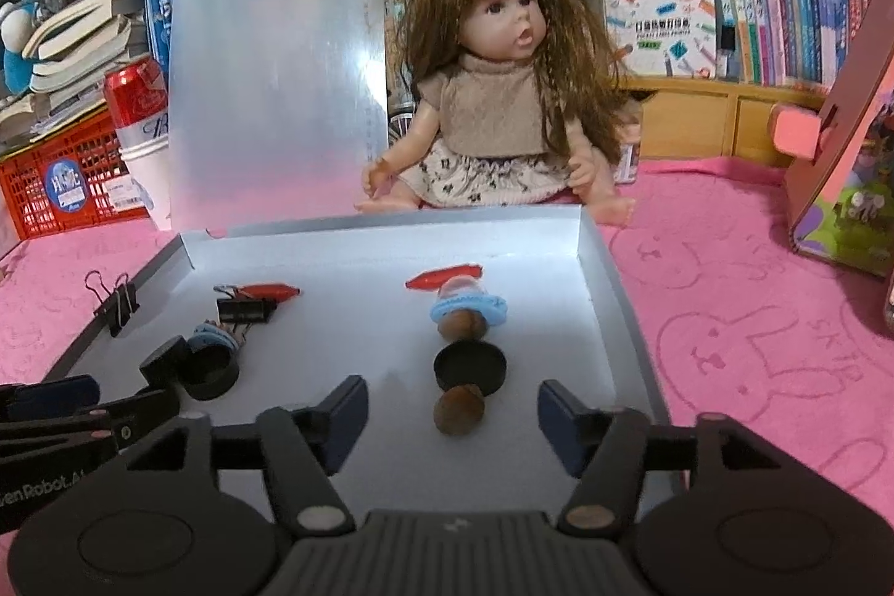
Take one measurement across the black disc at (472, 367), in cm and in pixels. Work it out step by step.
Actual size ≈ 3.4 cm
Opposite edges: (433, 362), (505, 372)
Size in the image = √((505 − 433)² + (372 − 362)²) = 73 px
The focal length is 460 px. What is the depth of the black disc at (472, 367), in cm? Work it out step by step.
Depth = focal length × actual size ÷ size in the image = 460 × 3.4 ÷ 73 = 21.4 cm
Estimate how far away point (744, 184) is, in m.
0.378
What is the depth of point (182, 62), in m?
0.362
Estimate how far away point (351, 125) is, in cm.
37.9
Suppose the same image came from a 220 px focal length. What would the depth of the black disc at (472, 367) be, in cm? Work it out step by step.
Depth = focal length × actual size ÷ size in the image = 220 × 3.4 ÷ 73 = 10.2 cm
